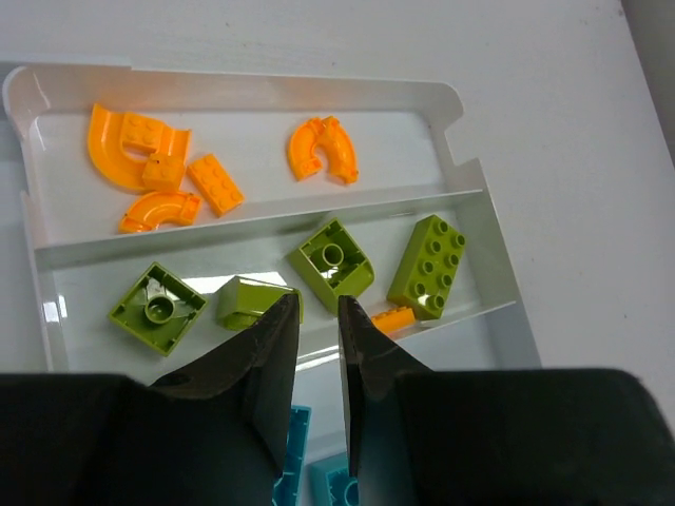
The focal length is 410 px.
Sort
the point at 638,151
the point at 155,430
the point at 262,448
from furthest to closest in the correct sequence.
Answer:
1. the point at 638,151
2. the point at 262,448
3. the point at 155,430

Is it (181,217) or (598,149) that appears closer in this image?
(181,217)

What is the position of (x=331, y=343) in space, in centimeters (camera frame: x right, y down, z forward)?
(-0.5, 5.0, 24.5)

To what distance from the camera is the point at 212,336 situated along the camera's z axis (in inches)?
8.50

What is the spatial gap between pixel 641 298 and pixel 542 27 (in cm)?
29.4

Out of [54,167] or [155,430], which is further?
[54,167]

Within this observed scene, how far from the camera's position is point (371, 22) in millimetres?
321

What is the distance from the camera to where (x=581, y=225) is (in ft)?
1.254

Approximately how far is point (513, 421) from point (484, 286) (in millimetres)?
284

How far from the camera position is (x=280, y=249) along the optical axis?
9.59 inches

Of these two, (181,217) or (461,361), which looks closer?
(181,217)

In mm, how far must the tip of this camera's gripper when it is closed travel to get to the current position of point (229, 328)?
84

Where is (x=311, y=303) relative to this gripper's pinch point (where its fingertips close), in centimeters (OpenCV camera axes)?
(-1.1, 1.0, 9.6)

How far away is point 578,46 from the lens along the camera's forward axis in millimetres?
448

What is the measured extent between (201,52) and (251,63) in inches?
1.22

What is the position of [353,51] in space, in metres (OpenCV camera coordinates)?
(0.010, -0.155, 0.306)

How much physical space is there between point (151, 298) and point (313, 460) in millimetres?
124

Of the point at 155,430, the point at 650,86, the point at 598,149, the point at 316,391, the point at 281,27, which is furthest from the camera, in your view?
the point at 650,86

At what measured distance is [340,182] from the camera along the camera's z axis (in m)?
0.273

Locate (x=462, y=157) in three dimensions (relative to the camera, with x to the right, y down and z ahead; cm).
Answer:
(9.9, -8.2, 33.2)

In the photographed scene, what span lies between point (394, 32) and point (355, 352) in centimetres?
31.6

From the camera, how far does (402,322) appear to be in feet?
0.823

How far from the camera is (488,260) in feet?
0.962

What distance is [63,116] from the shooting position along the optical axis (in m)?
0.206

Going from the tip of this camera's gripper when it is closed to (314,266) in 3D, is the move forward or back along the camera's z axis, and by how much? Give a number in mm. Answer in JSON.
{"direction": "forward", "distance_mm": 84}

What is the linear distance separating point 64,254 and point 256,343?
0.133 m

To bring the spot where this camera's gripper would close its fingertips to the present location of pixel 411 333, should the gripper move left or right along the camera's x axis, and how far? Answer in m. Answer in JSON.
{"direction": "right", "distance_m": 0.049}
